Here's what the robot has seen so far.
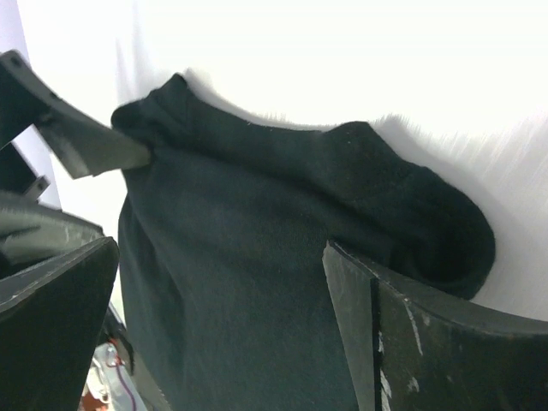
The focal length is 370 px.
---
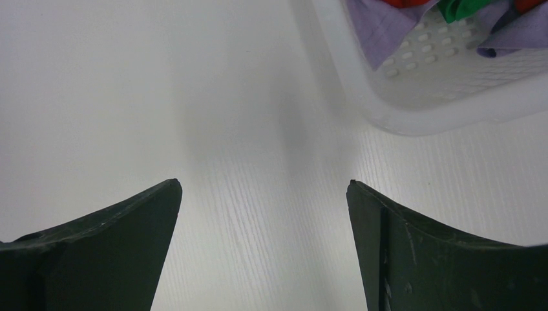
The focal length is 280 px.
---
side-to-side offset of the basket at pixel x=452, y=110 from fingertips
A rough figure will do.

right by 4 inches

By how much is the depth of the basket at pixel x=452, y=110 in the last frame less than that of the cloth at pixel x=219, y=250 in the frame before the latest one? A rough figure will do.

3 inches

